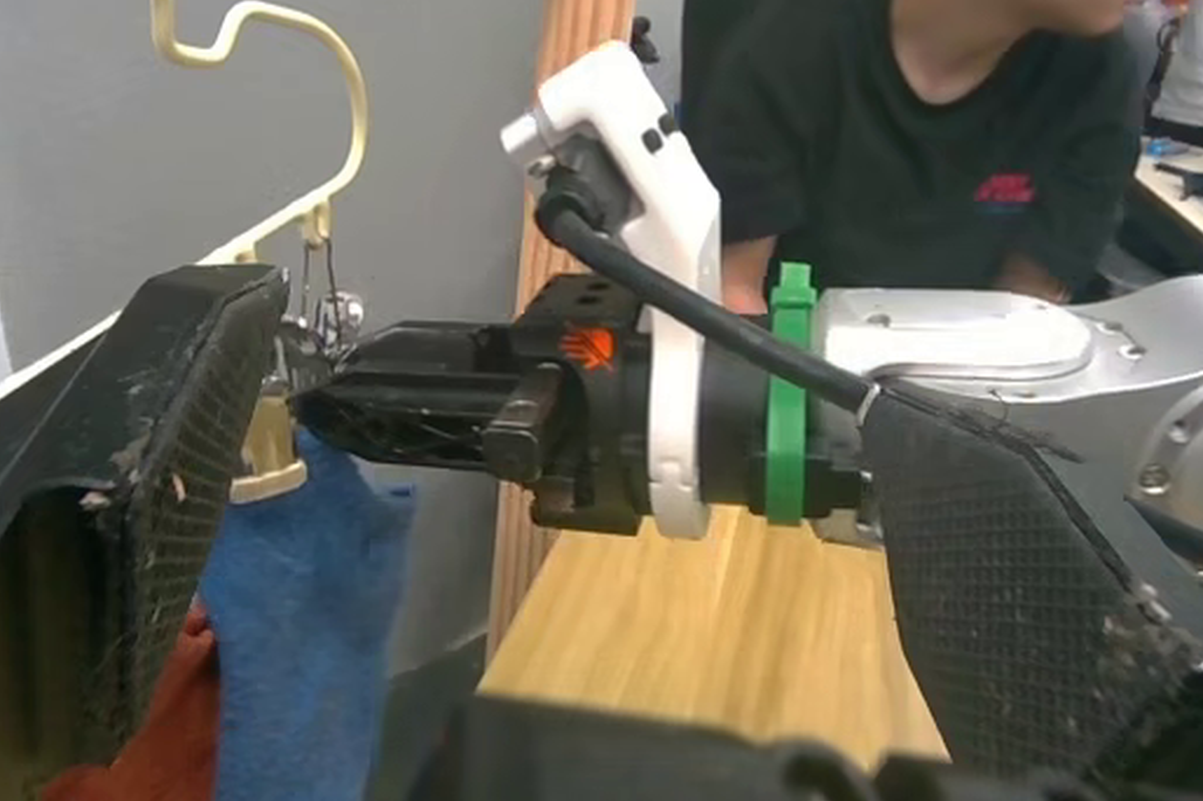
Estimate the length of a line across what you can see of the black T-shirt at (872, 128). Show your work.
True size: about 42.1 cm
Endpoints: (715, 77), (1117, 210)
Size in the image = sqrt((1117 - 715)^2 + (210 - 77)^2) = 423 px
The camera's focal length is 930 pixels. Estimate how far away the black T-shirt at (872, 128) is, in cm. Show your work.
Distance = focal length * true size / size in the image = 930 * 42.1 / 423 = 92.6 cm
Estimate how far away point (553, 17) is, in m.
0.634
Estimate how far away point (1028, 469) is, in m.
0.078
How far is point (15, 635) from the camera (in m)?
0.060
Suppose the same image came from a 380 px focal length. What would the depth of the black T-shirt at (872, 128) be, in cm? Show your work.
Distance = focal length * true size / size in the image = 380 * 42.1 / 423 = 37.8 cm
